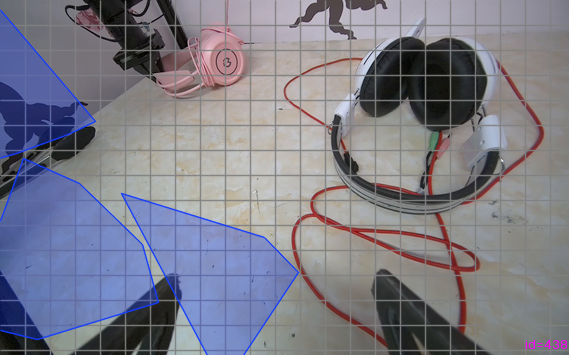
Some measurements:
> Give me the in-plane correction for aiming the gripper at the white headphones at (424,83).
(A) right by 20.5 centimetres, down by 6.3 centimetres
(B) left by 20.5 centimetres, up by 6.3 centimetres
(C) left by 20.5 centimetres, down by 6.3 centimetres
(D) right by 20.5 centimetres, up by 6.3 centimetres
D
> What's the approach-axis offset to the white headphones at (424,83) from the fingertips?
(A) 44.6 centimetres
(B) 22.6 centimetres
B
